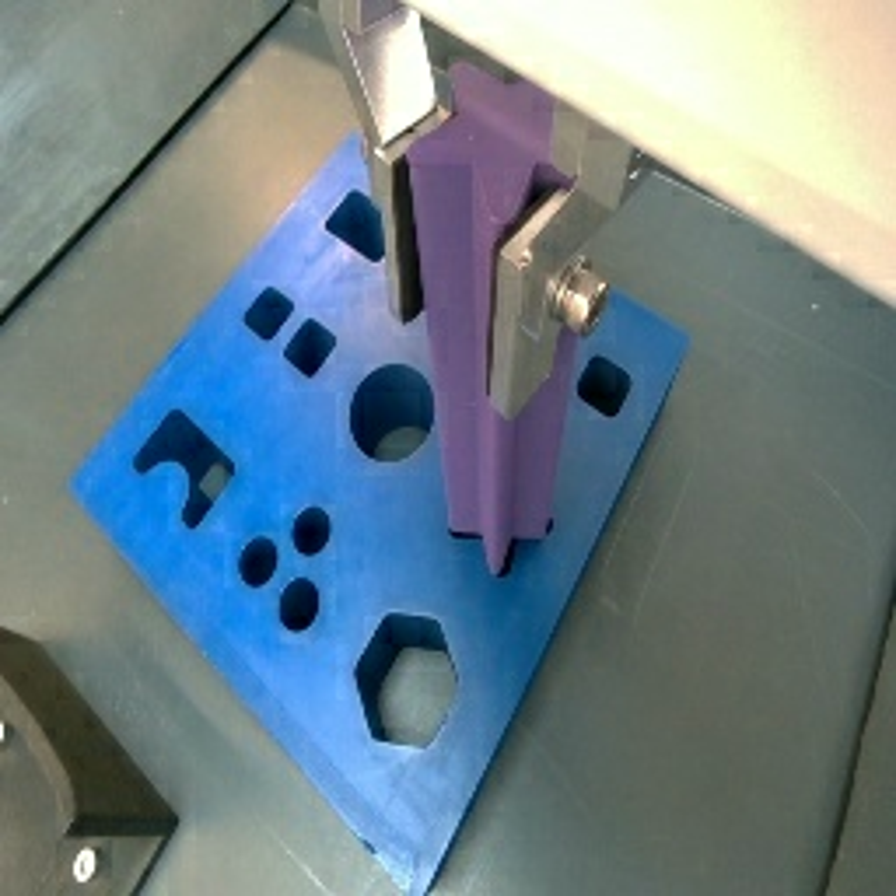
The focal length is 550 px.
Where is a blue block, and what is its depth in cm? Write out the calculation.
Location: (264, 418)
Endpoints: (151, 382), (557, 617)
Size in pixels = √((557 − 151)² + (617 − 382)²) = 469 px
Physical size ≈ 22.7 cm
Depth = focal length × physical size / size in pixels = 550 × 22.7 / 469 = 26.6 cm
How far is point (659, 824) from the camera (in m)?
0.24
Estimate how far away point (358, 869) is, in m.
0.24
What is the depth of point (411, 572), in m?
0.24
